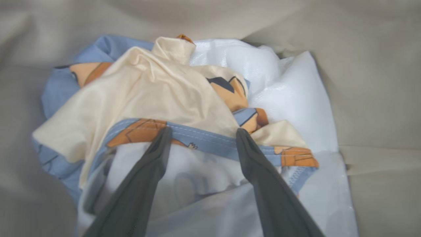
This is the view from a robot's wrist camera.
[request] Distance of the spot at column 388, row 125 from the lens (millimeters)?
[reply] ~105 mm
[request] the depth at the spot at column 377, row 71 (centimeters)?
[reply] ~10.1 cm
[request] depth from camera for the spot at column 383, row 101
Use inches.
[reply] ~4.1 in
